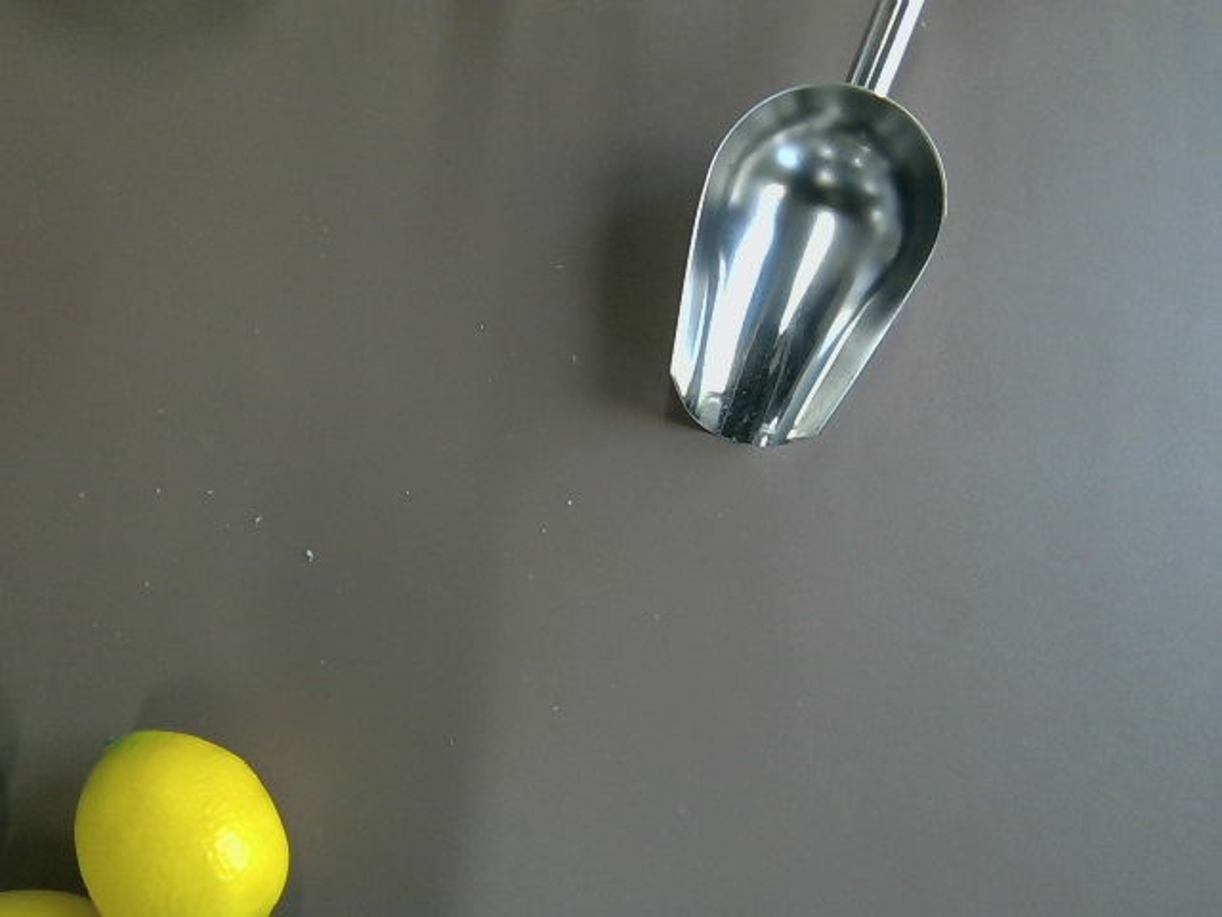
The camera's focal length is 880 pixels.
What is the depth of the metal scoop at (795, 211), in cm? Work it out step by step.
Actual size ~ 9.5 cm
Opposite edges: (705, 188), (932, 248)
Apparent size = sqrt((932 - 705)**2 + (248 - 188)**2) = 235 px
Distance = focal length * actual size / apparent size = 880 * 9.5 / 235 = 35.6 cm
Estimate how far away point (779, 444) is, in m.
0.378
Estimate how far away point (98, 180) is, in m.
0.397
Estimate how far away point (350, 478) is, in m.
0.383
